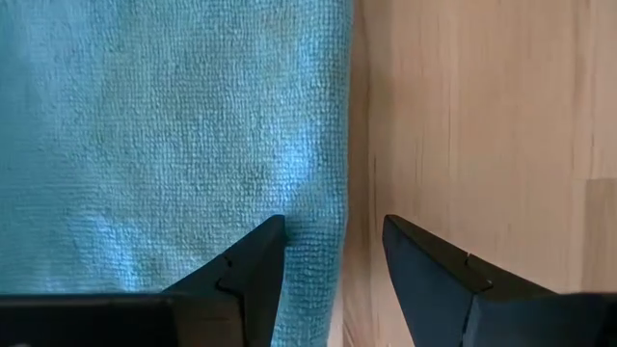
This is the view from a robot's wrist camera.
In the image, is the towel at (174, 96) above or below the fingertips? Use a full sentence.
In the image, the towel at (174, 96) is above the fingertips.

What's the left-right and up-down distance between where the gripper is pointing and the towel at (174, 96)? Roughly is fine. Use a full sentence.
The in-plane displacement between the gripper axis and the towel amounts to 6 centimetres left and 4 centimetres up.

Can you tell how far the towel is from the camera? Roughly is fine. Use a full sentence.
Seen from the camera, the towel lies at a depth of 11 centimetres.

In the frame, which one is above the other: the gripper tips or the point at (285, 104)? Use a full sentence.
The point at (285, 104) appears above the gripper tips in the frame.

